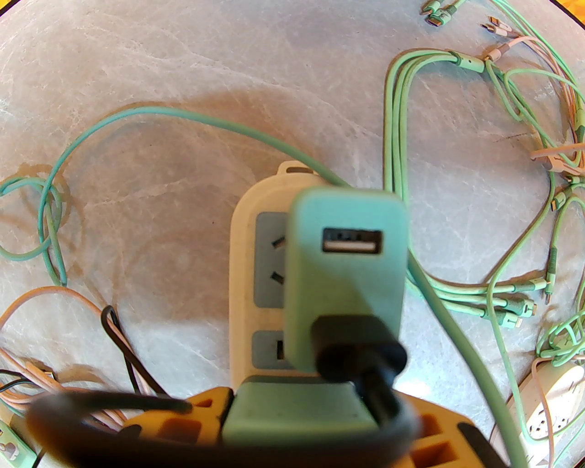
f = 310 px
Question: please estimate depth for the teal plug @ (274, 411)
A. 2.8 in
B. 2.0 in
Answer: A

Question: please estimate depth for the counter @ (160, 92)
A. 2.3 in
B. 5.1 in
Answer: B

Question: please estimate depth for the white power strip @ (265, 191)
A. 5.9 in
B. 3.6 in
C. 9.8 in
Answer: B

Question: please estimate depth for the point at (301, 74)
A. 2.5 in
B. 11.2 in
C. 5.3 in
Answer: C

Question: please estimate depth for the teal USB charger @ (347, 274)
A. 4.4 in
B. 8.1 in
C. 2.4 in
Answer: C

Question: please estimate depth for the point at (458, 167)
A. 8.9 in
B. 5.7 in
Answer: B

